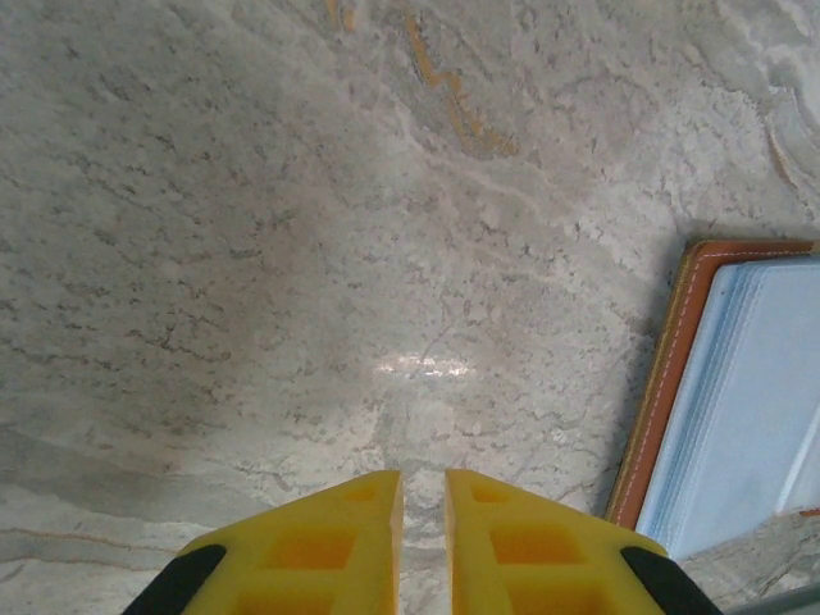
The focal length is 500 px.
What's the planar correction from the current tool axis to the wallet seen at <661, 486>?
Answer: Shift 7.0 cm to the right and 3.8 cm down.
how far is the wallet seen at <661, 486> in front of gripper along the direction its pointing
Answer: Roughly 4.1 cm.
